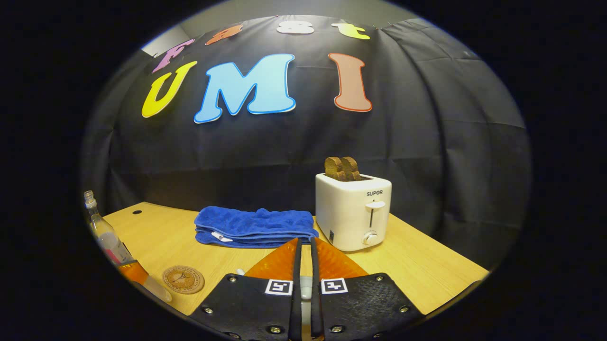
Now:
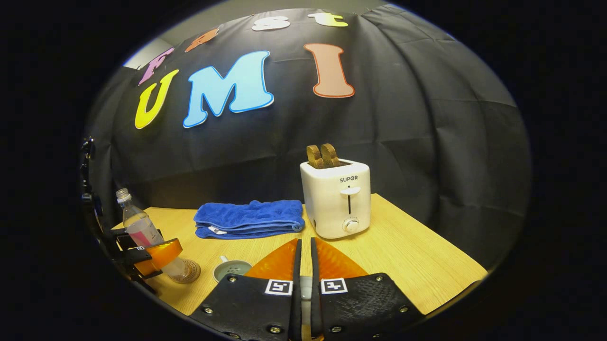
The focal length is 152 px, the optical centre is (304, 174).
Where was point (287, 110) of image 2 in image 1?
[307, 117]
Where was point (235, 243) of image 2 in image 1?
[243, 253]
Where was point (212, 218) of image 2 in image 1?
[215, 223]
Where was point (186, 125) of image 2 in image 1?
[197, 120]
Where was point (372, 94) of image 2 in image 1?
[388, 111]
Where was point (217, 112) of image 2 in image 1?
[233, 111]
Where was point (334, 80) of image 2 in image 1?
[354, 93]
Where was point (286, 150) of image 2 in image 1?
[301, 160]
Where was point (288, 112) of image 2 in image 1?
[308, 120]
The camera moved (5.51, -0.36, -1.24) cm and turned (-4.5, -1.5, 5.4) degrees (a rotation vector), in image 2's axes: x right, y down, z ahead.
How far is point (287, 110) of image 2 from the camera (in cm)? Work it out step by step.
Same point in image 1: (307, 117)
Lens distortion: too large to triangulate
Depth ≈ 45.3 cm
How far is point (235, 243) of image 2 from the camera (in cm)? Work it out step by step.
Same point in image 1: (243, 253)
Lens distortion: too large to triangulate
Depth ≈ 29.8 cm
